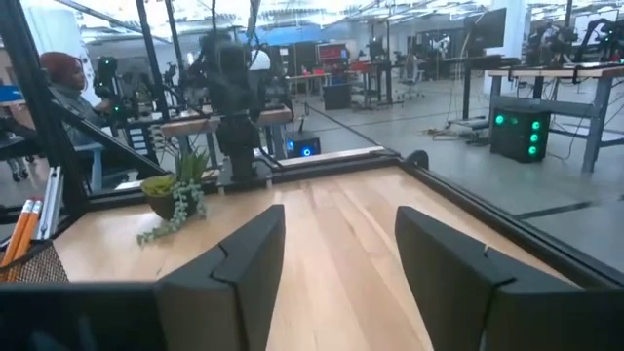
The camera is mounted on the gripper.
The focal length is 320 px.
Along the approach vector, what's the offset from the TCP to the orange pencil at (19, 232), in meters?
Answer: roughly 0.201 m
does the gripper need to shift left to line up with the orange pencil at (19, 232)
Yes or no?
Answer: yes
